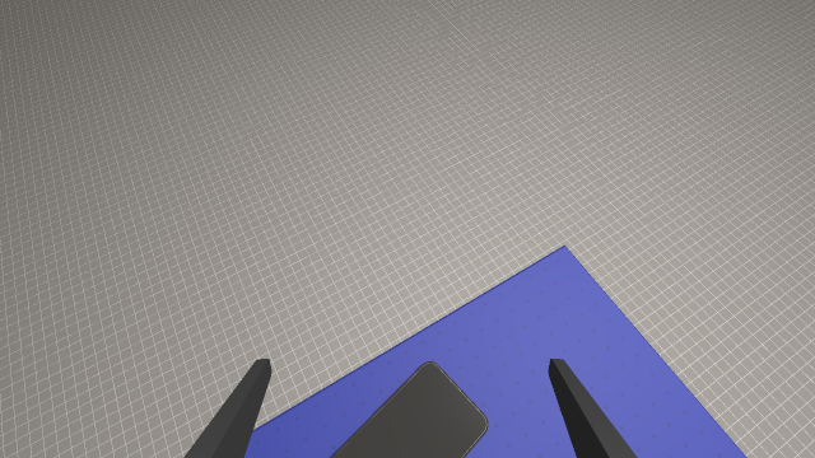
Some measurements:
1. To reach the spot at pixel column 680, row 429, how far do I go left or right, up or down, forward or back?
right 22.2 cm / down 19.9 cm / forward 12.5 cm
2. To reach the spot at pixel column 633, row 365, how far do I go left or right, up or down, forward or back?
right 19.7 cm / down 17.0 cm / forward 16.5 cm
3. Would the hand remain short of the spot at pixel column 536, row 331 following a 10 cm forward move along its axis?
yes
